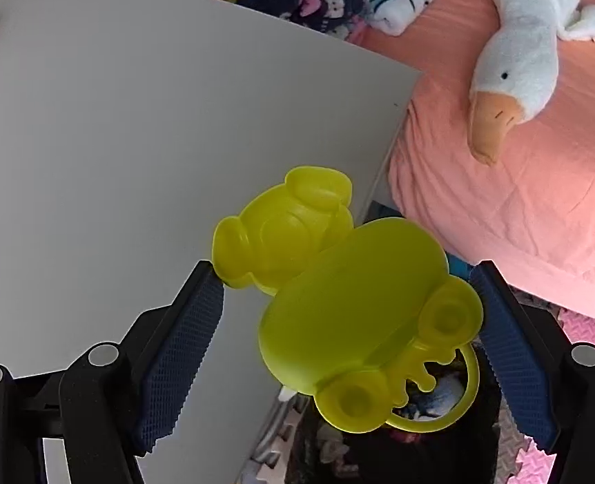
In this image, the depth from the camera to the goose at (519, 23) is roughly 59.1 cm.
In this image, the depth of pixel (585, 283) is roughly 80.4 cm.
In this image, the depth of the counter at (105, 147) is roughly 23.2 cm.
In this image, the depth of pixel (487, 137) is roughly 57.3 cm.
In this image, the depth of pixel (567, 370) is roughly 6.9 cm.
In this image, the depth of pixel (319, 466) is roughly 72.9 cm.
